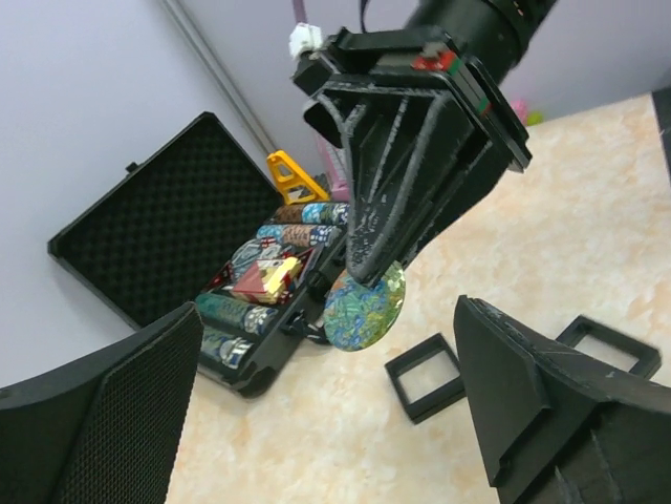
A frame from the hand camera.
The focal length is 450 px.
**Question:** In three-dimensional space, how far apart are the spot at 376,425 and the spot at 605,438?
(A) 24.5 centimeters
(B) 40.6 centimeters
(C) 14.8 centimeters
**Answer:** B

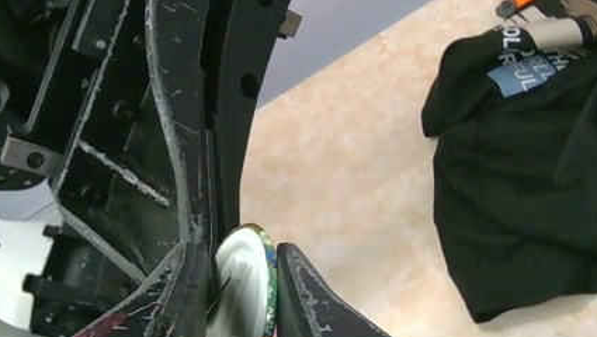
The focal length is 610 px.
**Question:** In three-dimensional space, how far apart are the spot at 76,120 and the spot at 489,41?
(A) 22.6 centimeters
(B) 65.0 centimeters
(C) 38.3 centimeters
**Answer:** C

